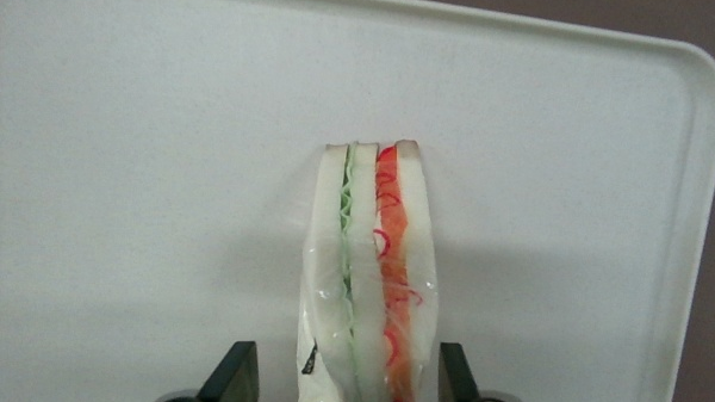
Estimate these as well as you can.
> Would the gripper have to move left or right to meet the cream tray at 143,99?
left
> Relative to my fingertips, how far to the side is the sandwich at 371,302?
0.7 centimetres to the right
> tcp to the cream tray at 143,99 along the approach axis, how far
7.2 centimetres
> Forward distance along the approach axis, fingertips to the sandwich at 371,302?
0.7 centimetres
